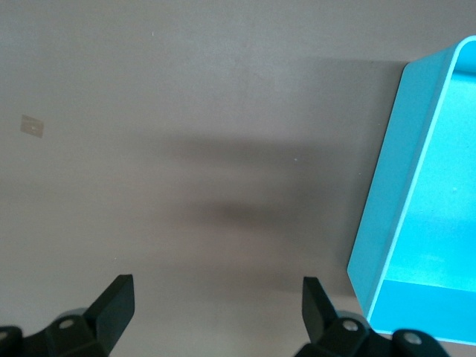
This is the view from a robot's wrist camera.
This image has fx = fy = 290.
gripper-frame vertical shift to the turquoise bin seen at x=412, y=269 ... Down by 103 millimetres.
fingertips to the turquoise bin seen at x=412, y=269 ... 378 millimetres.
